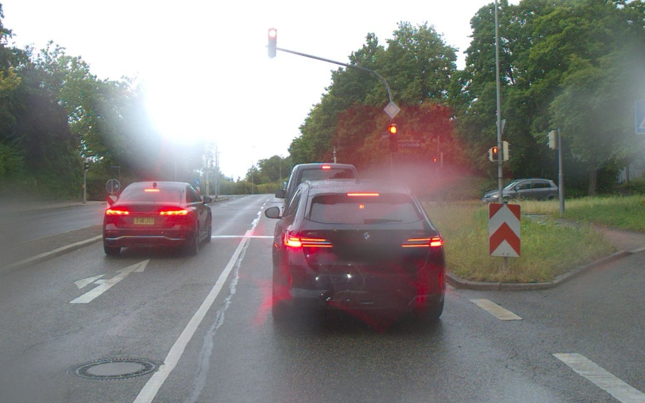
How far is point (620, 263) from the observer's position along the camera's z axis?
13.2 metres

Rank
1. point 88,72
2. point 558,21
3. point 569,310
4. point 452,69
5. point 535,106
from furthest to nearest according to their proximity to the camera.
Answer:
1. point 88,72
2. point 452,69
3. point 535,106
4. point 558,21
5. point 569,310

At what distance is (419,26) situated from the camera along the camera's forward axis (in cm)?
6492

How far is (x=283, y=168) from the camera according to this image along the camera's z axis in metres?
7.36

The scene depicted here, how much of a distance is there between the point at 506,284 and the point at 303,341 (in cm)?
207

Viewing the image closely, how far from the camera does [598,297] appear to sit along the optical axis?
372 inches

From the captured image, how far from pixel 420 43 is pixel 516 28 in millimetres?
11813

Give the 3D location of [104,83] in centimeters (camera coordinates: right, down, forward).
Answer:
(-2223, -1153, 7439)

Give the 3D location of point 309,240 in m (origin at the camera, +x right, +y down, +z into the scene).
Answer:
(-0.13, 0.37, 7.32)

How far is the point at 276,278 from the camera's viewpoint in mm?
7304

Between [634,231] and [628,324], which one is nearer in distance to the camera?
[628,324]

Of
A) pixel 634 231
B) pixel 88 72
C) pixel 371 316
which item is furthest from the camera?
pixel 88 72

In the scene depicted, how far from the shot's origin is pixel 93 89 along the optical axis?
74.7 meters

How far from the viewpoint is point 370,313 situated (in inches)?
286

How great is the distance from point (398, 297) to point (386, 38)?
59381 mm

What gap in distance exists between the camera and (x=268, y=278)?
7270 millimetres

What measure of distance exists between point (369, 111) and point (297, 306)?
225 feet

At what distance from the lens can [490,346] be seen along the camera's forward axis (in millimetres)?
7161

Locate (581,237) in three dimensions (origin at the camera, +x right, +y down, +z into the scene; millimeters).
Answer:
(4738, 632, 13559)

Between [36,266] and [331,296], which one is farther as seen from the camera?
[36,266]

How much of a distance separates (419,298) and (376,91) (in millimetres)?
58776

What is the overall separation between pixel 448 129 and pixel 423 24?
32.1ft

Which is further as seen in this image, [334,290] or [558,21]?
[558,21]
